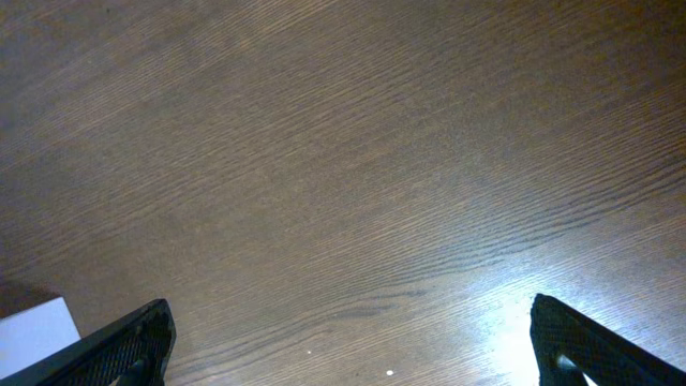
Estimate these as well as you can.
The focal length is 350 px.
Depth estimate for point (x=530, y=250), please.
31.3 cm
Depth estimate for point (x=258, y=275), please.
33.1 cm
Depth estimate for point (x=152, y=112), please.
32.7 cm
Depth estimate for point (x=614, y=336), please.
6.9 cm
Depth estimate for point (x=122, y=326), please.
7.5 cm
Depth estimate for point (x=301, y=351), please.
33.3 cm
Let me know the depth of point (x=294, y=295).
33.0 cm
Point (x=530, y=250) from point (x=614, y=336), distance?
27.1 cm
